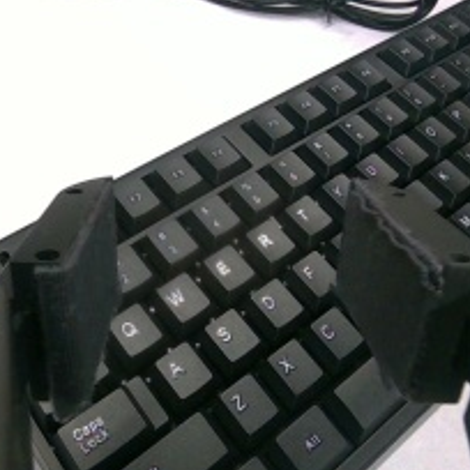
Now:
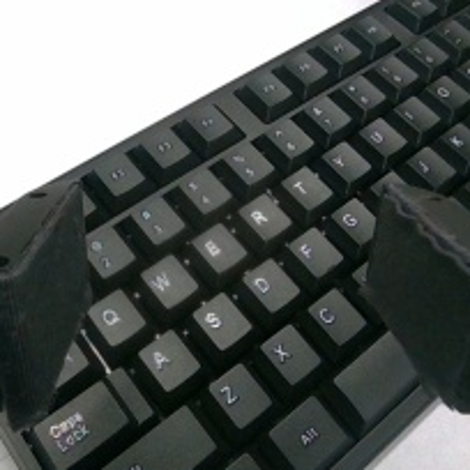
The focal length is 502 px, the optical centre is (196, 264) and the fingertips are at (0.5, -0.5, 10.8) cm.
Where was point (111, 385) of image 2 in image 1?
[130, 392]
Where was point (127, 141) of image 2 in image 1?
[143, 167]
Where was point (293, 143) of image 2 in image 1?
[296, 174]
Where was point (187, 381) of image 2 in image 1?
[200, 389]
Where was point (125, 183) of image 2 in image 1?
[142, 206]
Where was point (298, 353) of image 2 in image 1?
[302, 365]
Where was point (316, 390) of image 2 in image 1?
[318, 400]
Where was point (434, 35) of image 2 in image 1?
[422, 80]
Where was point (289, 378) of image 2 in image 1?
[293, 388]
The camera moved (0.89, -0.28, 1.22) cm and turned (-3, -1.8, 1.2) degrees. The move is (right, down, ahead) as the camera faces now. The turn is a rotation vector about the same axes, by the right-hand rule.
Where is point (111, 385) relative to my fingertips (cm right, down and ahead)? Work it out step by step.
Same point in image 1: (130, 392)
Lens distortion: small
With the camera's turn undone = (130, 392) rotated by (3, 1.8, -1.2) degrees = (149, 365)
Shift in x = 149 - 111 = 38 px
Pixels from centre = 149 - 196 = -47 px
Depth = (focal length · move right - pixels from centre · move ahead) / shift = (502 · 0.89 - (-47) · 1.22) / 38 = (446.78 - (-57.34)) / 38 = 504.12 / 38 = 13.3 cm
Right of the camera = (x - centre x) · depth / focal length = (111 - 196) · 13.3 / 502 = -2.3 cm
Down from the camera = (y - centre y) · depth / focal length = (385 - 264) · 13.3 / 502 = 3.2 cm
Offset = (right, down, depth) - fingertips = (-2.3, 3.2, 13.3) - (0.5, -0.5, 10.8) = (-2.8, 3.7, 2.5) cm
Between the fingers? no
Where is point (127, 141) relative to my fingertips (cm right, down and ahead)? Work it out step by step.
Same point in image 1: (143, 167)
Lens distortion: small
With the camera's turn undone = (143, 167) rotated by (3, 1.8, -1.2) degrees = (156, 141)
Shift in x = 156 - 127 = 29 px
Pixels from centre = 156 - 196 = -40 px
Depth = (focal length · move right - pixels from centre · move ahead) / shift = (502 · 0.89 - (-40) · 1.22) / 29 = (446.78 - (-48.8)) / 29 = 495.58 / 29 = 17.1 cm
Right of the camera = (x - centre x) · depth / focal length = (127 - 196) · 17.1 / 502 = -2.4 cm
Down from the camera = (y - centre y) · depth / focal length = (141 - 264) · 17.1 / 502 = -4.2 cm
Offset = (right, down, depth) - fingertips = (-2.4, -4.2, 17.1) - (0.5, -0.5, 10.8) = (-2.9, -3.7, 6.3) cm
Between the fingers? no
